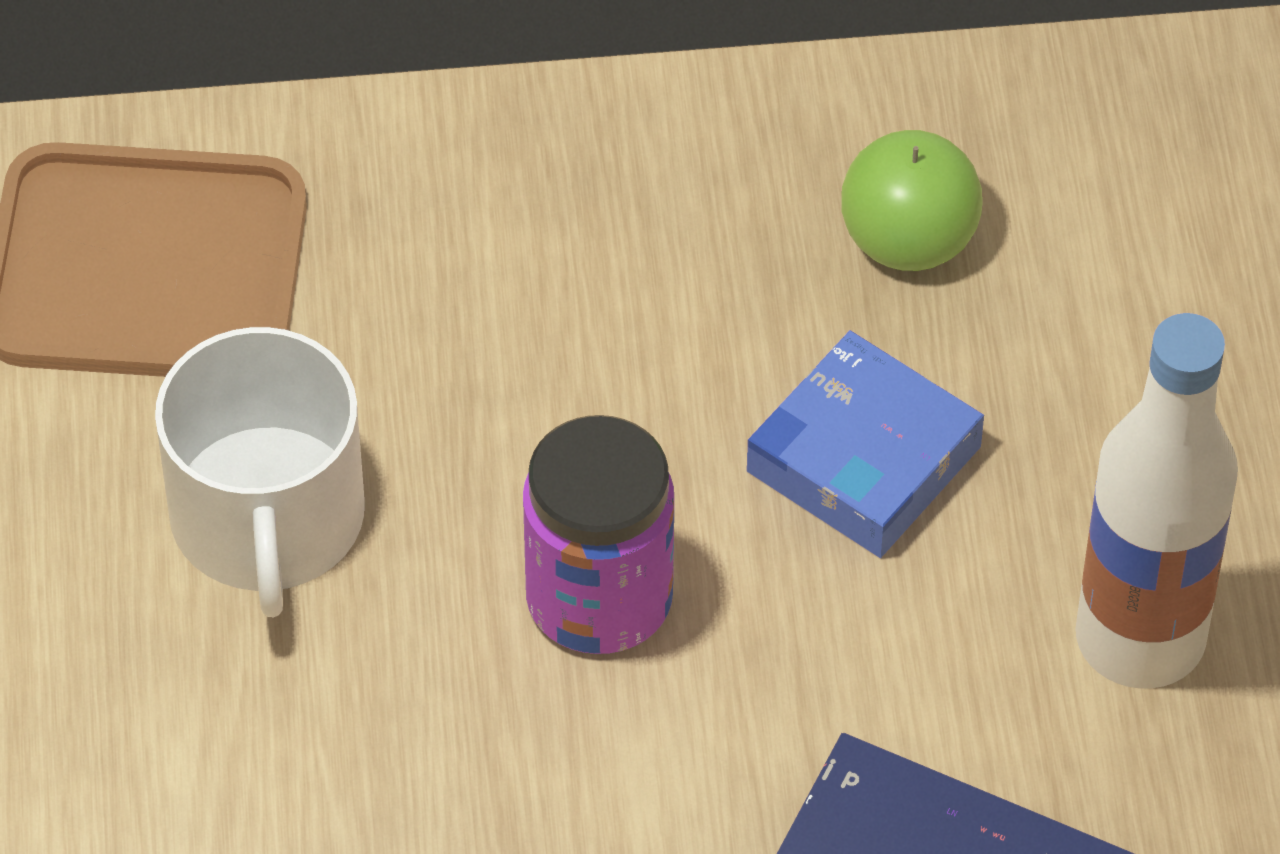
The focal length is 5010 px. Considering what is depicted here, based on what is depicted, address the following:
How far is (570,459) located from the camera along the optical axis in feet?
7.250

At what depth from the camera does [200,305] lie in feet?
7.814

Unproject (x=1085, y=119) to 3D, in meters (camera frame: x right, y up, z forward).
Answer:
(0.218, 0.150, 2.449)

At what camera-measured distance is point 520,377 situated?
2.363 meters

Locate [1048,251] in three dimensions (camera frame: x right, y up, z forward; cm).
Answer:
(19.6, 8.4, 240.5)

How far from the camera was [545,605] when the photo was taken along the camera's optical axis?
7.400ft

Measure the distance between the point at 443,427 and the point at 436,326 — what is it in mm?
58

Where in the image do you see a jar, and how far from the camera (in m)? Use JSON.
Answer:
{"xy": [599, 534], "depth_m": 2.193}

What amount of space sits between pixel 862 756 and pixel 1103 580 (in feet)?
0.433

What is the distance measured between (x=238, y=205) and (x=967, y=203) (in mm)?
352

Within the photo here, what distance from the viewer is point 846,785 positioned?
221.2 centimetres

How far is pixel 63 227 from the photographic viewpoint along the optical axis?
240.7cm

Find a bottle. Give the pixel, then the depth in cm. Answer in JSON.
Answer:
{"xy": [1160, 517], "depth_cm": 215.3}

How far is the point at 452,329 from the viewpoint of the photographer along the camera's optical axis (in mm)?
2378

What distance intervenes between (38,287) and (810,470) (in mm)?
385

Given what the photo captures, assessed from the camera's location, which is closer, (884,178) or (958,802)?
(958,802)

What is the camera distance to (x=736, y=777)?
7.355 feet

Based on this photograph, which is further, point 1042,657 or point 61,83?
point 61,83

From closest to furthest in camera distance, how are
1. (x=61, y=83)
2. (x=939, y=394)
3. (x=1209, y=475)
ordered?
(x=1209, y=475)
(x=939, y=394)
(x=61, y=83)
